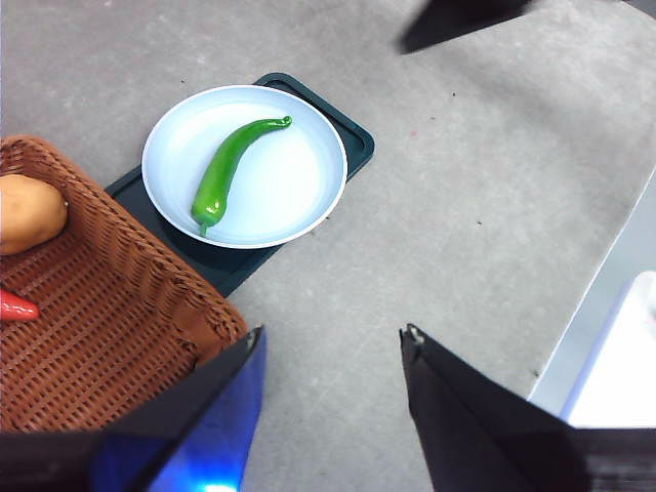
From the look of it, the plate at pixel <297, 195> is 48 centimetres from the camera.
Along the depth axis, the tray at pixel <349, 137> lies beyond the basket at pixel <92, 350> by 14 centimetres.
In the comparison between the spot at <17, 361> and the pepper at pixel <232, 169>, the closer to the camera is the spot at <17, 361>.
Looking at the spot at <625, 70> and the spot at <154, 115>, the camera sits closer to the spot at <154, 115>.
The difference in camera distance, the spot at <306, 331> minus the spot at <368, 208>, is -7 centimetres.
